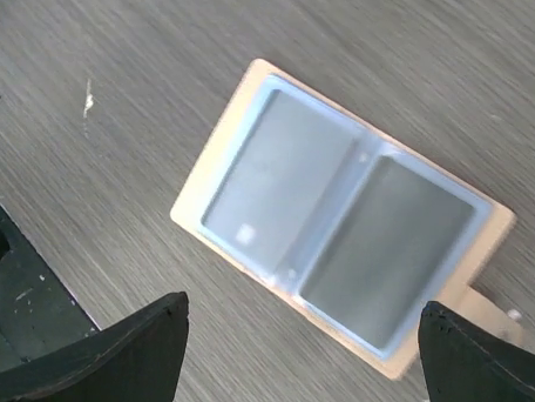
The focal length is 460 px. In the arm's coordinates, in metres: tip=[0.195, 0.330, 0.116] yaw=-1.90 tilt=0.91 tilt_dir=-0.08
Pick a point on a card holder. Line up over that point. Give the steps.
Card holder: at (343, 248)
Going straight down, the gripper lands at: (360, 286)
Offset right in the picture ≈ -0.009 m
Offset up in the picture ≈ 0.020 m
Picture right, in the arm's axes = (cos(yaw), sin(yaw)) = (cos(-1.90), sin(-1.90)) = (-0.323, -0.946)
Picture up, in the arm's axes = (-sin(yaw), cos(yaw)) = (0.946, -0.323)
Move = offset right × picture right + offset up × picture up = -0.009 × (-0.323, -0.946) + 0.020 × (0.946, -0.323) = (0.022, 0.002) m
Goal = tip + move = (0.195, 0.330) + (0.022, 0.002) = (0.217, 0.332) m
Length of the move = √(0.022² + 0.002²) = 0.022 m
Lined up before the move (within 0.02 m)? 0.022 ≥ 0.02, so no
